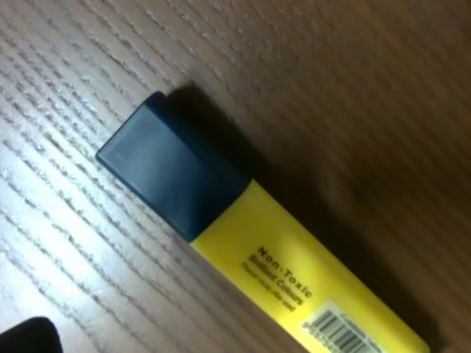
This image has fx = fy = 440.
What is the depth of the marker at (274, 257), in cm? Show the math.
Actual span ≈ 2.4 cm
Opposite edges: (243, 291), (303, 227)
Span in pixels = √((303 - 243)² + (291 - 227)²) = 88 px
Distance = focal length · actual span / span in pixels = 440 · 2.4 / 88 = 12.0 cm
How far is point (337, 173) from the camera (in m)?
0.127
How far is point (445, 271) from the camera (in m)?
0.135
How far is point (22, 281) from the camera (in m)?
0.137
